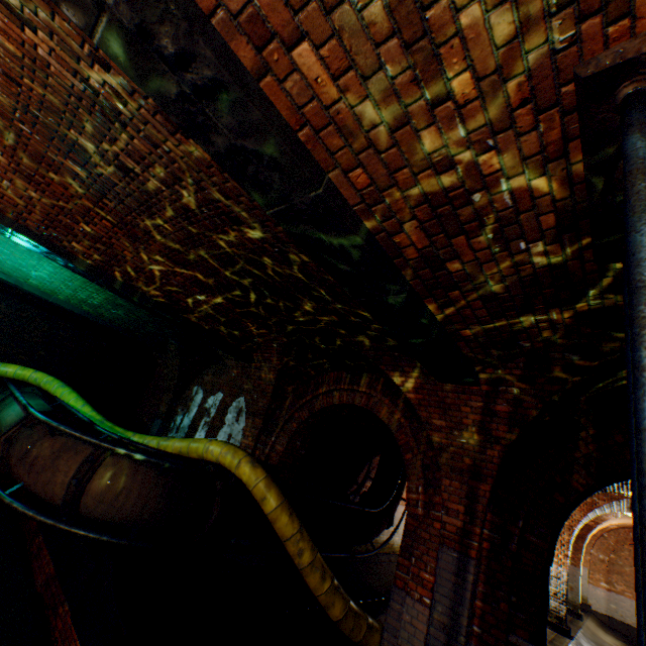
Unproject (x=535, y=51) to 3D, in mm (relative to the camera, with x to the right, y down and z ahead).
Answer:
(958, -1223, 1457)

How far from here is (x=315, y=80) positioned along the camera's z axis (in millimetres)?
1679

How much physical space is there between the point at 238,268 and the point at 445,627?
5350mm

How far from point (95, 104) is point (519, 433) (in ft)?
18.5

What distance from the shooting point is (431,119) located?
5.79 ft

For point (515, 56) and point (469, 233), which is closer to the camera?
point (515, 56)

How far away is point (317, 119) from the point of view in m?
1.84

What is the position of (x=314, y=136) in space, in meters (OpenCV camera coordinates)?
(-0.05, -1.11, 1.93)

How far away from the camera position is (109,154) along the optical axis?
318 cm

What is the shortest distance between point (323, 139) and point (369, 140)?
277 mm

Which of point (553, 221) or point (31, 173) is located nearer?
point (553, 221)

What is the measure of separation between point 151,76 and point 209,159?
0.73 m

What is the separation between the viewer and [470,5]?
4.48 feet

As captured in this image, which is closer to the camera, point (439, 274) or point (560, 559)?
point (439, 274)

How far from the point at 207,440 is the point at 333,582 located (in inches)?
132

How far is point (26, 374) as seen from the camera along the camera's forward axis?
942 cm

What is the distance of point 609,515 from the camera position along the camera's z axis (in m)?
13.4

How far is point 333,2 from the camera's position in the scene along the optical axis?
1418mm

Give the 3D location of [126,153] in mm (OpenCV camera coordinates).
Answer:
(-1848, -1592, 3041)

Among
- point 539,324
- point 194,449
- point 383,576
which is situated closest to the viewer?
point 539,324

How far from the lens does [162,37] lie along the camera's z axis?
1525 mm

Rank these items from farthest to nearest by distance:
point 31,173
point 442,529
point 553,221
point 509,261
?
point 442,529 → point 31,173 → point 509,261 → point 553,221

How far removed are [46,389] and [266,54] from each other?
11.3 metres
